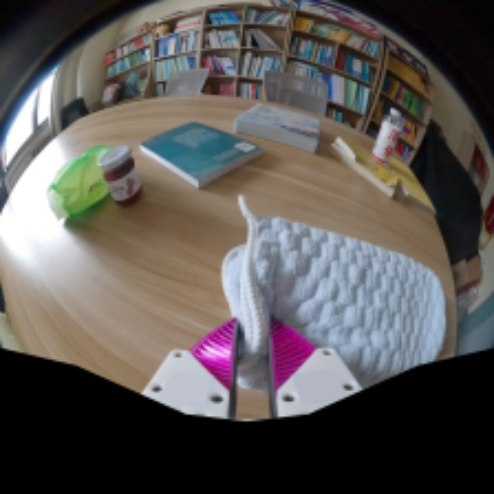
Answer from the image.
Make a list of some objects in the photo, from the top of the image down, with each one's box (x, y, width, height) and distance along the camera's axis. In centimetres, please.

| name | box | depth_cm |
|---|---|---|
| wooden bookshelf | [287, 11, 97, 119] | 131.3 |
| gray chair | [262, 71, 67, 46] | 93.0 |
| gray book | [234, 104, 86, 48] | 40.2 |
| teal book | [141, 121, 121, 66] | 33.3 |
| jam jar | [99, 146, 42, 61] | 20.6 |

